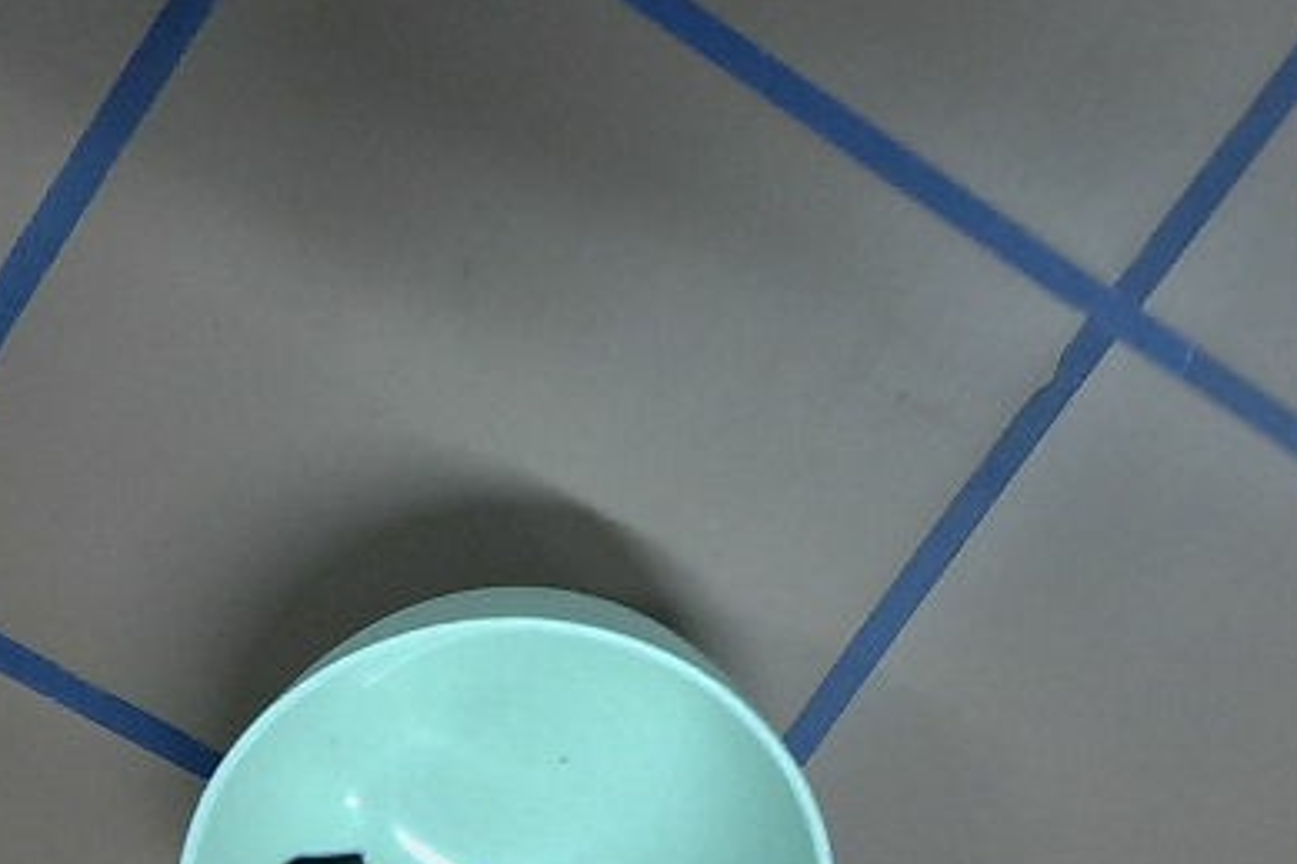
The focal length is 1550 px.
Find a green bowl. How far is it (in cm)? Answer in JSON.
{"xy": [588, 835], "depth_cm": 41.3}
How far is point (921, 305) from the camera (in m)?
0.40
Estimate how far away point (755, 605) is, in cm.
41.5
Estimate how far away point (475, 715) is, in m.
0.40
